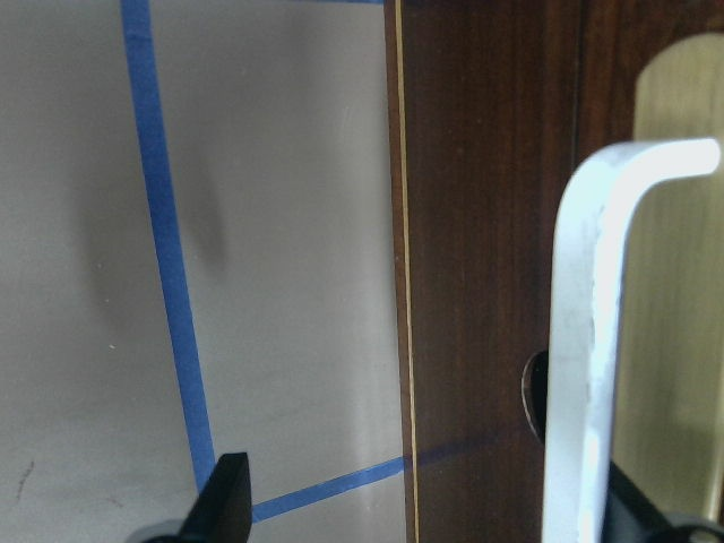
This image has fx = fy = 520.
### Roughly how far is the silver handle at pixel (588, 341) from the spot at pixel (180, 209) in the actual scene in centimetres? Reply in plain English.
Going straight from the silver handle at pixel (588, 341) to the spot at pixel (180, 209) covers 16.9 centimeters.

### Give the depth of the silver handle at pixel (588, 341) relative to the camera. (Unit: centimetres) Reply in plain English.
Looking through the camera, the silver handle at pixel (588, 341) is about 11.1 centimeters away.

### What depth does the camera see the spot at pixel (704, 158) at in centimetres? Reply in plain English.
Relative to the camera, the spot at pixel (704, 158) sits at a depth of 11.0 centimeters.

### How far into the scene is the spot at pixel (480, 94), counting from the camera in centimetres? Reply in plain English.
Along the camera's viewing axis, the spot at pixel (480, 94) is 19.1 centimeters out.

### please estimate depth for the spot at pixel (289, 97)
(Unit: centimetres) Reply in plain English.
From the lens, the spot at pixel (289, 97) is about 22.7 centimeters away.

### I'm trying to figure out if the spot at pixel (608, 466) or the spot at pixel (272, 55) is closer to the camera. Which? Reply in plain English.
In this photo, of the spot at pixel (608, 466) and the spot at pixel (272, 55), the one closer to the camera is the spot at pixel (608, 466).

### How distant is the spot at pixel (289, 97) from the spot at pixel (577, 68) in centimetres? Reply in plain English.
From the spot at pixel (577, 68) to the spot at pixel (289, 97) it is 11.8 centimeters.

